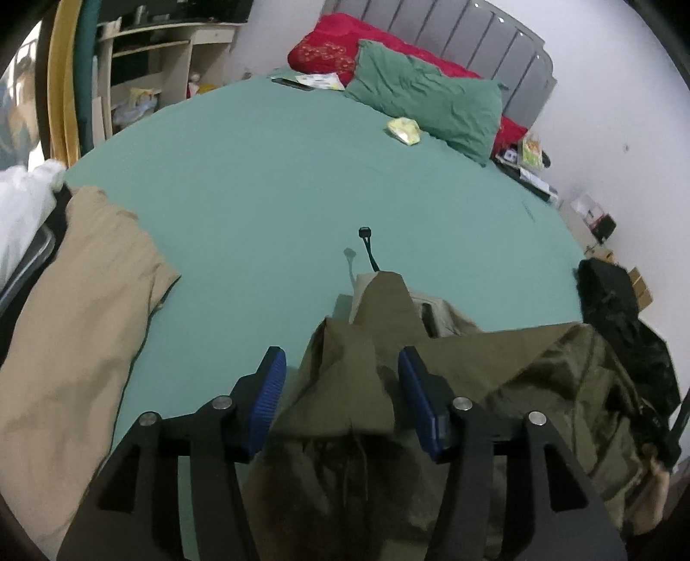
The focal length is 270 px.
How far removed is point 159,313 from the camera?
18.5 centimetres

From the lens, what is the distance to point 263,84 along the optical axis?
2.193 ft

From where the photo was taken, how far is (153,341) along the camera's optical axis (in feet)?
0.56

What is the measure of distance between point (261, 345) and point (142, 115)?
1307 mm

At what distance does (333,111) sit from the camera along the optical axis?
2.052 ft

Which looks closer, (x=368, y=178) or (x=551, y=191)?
(x=368, y=178)

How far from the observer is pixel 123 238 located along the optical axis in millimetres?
164

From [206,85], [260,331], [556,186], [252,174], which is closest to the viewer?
[260,331]

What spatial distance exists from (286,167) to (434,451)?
0.40 meters

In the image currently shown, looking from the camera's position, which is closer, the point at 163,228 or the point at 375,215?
the point at 163,228

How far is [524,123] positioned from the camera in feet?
3.60

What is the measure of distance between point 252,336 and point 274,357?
0.11 metres

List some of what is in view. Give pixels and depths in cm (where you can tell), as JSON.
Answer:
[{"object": "olive green garment", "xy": [509, 380]}, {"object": "tan garment", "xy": [73, 328]}, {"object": "green sheet", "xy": [268, 207], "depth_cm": 30.4}]

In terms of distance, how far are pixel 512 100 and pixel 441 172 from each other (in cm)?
117.9

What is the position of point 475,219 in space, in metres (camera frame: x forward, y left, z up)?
(0.471, -0.266, 0.124)

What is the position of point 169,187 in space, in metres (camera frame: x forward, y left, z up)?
(0.274, 0.218, 0.120)

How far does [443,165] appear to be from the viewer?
0.61m

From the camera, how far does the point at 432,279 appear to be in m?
0.32
